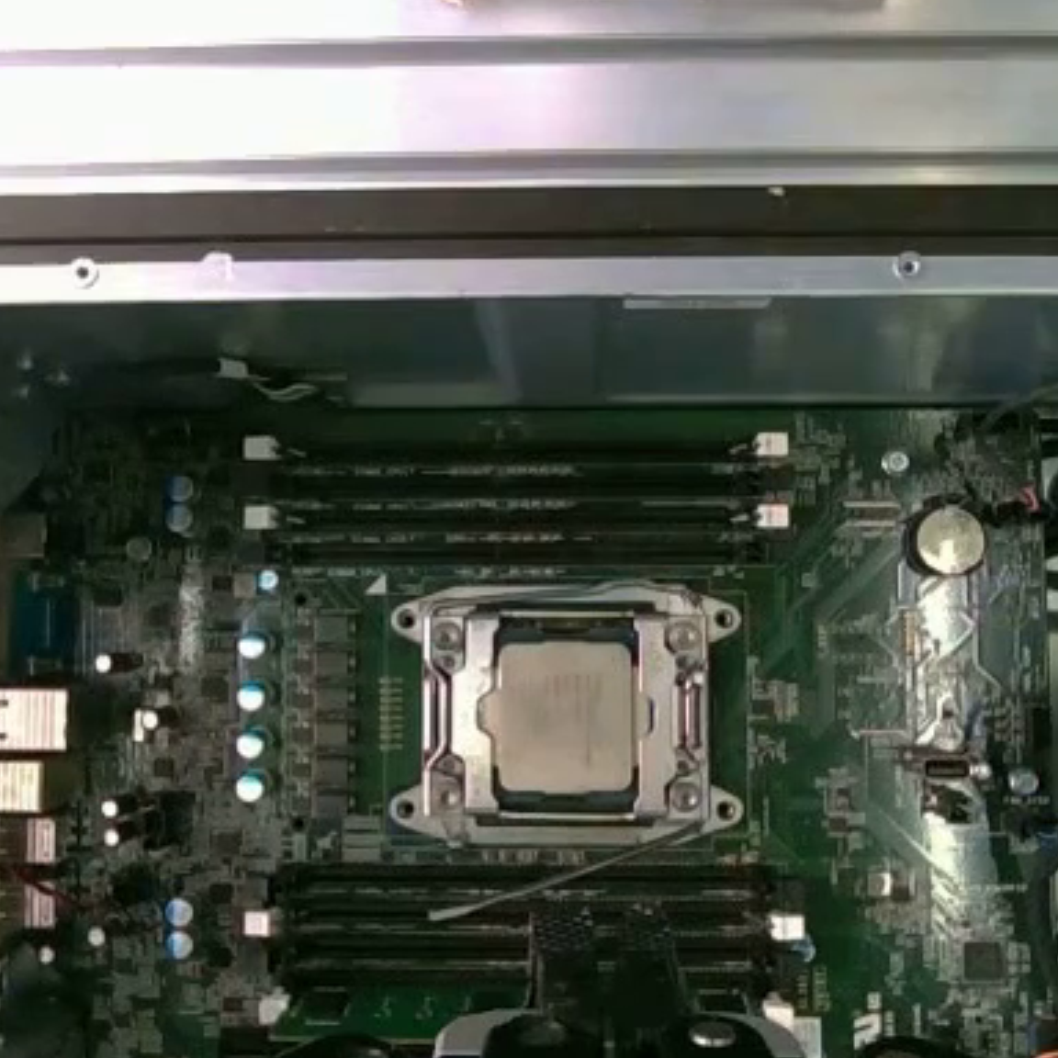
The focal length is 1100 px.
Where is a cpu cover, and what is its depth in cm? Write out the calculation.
Pixel: (442, 720)
Opposite edges: (422, 714), (706, 714)
Span in pixels = 706 - 422 = 284 px
True span ≈ 8.2 cm
Distance = focal length × true span / span in pixels = 1100 × 8.2 / 284 = 31.8 cm
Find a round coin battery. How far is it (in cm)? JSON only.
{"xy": [938, 538], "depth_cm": 32.0}
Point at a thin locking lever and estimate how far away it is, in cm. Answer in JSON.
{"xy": [519, 894], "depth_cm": 31.7}
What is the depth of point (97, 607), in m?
0.328
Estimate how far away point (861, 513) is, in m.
0.327
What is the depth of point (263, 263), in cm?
18.2
